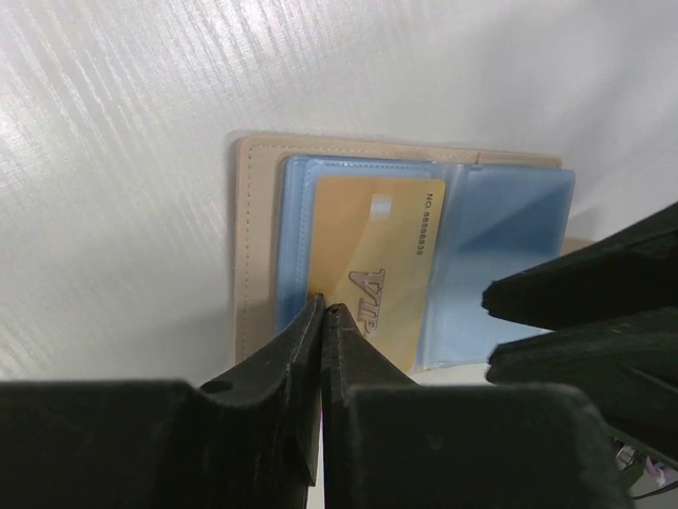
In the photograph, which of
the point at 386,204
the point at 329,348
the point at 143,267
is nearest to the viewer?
the point at 329,348

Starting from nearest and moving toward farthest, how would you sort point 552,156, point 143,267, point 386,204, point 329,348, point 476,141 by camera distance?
1. point 329,348
2. point 143,267
3. point 386,204
4. point 476,141
5. point 552,156

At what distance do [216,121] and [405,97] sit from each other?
0.070 metres

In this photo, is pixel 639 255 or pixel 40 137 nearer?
pixel 40 137

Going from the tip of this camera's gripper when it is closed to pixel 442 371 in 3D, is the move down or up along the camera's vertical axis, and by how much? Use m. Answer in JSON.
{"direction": "down", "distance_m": 0.038}

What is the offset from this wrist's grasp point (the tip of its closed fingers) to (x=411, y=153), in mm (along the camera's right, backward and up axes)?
(34, -13, 60)

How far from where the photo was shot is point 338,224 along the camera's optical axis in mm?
146

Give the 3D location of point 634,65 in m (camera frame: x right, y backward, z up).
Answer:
(0.151, -0.212, 0.100)

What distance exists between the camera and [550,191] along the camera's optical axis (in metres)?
0.183

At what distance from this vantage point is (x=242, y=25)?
12.1 cm

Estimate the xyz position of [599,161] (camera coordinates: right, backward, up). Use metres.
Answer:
(0.139, -0.222, 0.053)

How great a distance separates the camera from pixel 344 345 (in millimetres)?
100

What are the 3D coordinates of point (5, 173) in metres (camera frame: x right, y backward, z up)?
(-0.086, -0.105, 0.022)

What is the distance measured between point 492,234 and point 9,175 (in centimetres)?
16.9

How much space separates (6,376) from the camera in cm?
11.8

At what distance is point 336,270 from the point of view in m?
0.151

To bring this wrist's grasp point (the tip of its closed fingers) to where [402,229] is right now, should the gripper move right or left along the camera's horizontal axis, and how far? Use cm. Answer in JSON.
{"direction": "right", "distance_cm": 2.9}

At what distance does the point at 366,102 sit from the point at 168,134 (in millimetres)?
67

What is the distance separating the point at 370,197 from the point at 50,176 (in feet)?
0.315

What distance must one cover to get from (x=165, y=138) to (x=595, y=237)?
23.6cm

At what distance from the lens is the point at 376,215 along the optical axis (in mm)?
151

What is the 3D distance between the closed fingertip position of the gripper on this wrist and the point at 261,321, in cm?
2.3

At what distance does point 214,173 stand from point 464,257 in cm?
10.8

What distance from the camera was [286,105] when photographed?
13.4 cm

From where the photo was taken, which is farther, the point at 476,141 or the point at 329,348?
the point at 476,141

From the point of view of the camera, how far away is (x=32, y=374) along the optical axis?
0.121 meters
